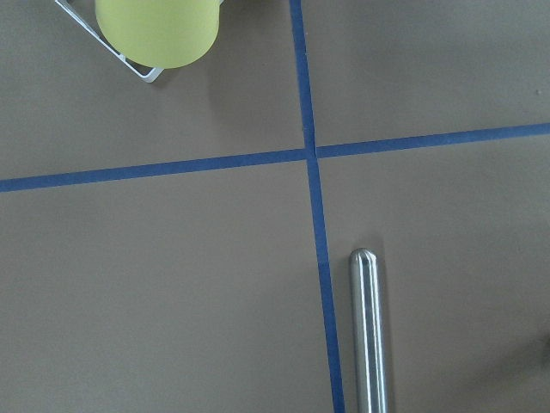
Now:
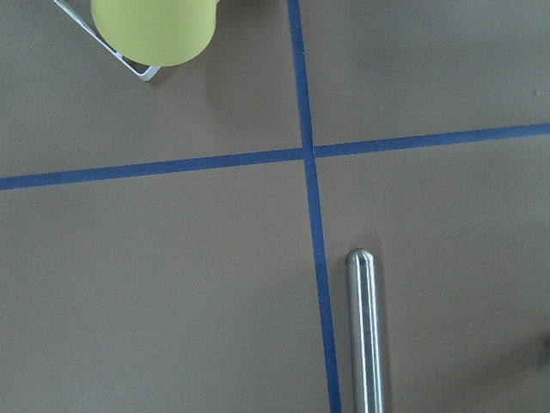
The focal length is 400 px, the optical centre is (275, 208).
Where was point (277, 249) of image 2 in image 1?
[280, 250]
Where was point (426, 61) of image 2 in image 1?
[428, 61]
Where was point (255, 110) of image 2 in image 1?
[258, 111]
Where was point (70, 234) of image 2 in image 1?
[74, 235]
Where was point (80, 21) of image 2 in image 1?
[83, 24]
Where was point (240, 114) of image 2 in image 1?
[243, 115]
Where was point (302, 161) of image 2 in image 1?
[304, 161]
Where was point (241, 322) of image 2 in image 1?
[245, 322]
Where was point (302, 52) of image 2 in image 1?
[305, 53]
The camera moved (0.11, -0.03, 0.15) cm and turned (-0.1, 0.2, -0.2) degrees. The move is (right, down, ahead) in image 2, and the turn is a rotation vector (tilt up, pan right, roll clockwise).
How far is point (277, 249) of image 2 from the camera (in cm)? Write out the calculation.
In image 1: (280, 250)
Lens distortion: small
Corrected for the turn = (280, 250) rotated by (0.1, -0.2, 0.2) degrees = (278, 249)
Parallax in x = 278 - 277 = 1 px, too small to triangulate
Estimated depth ~ 33.4 cm
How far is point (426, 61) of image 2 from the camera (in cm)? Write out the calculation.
In image 1: (428, 61)
Lens distortion: small
Corrected for the turn = (428, 61) rotated by (0.1, -0.2, 0.2) degrees = (427, 61)
Parallax in x = 427 - 426 = 1 px, too small to triangulate
Estimated depth ~ 34.0 cm
